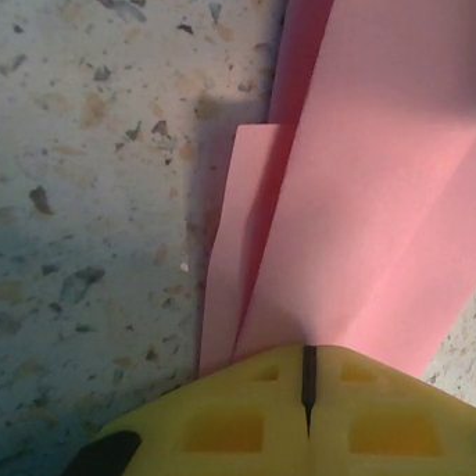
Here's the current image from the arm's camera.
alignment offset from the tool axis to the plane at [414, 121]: 1.7 cm right; 4.0 cm up
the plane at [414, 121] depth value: 9.0 cm
